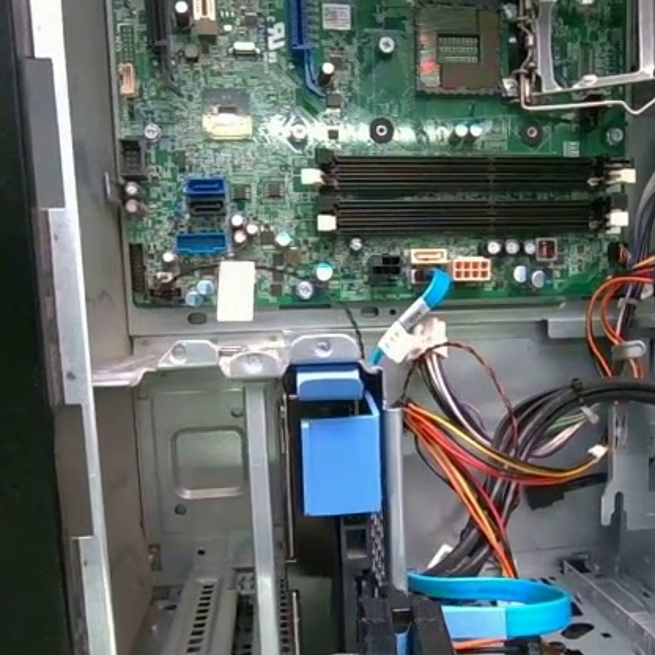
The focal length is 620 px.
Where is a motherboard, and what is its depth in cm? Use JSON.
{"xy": [347, 145], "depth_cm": 29.3}
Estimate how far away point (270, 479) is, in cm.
17.0
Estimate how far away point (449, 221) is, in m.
0.298
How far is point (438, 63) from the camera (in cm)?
29.4
